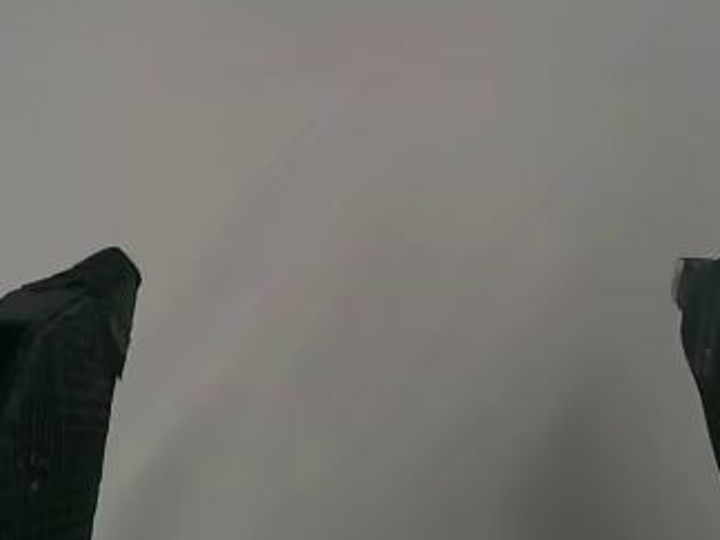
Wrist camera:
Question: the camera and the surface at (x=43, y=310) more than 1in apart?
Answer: Yes.

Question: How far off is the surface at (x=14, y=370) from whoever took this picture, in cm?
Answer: 6.9cm.

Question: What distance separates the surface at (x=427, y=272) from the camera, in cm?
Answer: 17.1cm.

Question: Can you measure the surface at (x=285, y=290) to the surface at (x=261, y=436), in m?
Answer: 0.032m.

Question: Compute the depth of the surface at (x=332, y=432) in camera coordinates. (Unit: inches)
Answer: 6.0in.

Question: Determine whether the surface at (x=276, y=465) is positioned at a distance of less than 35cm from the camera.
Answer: Yes.

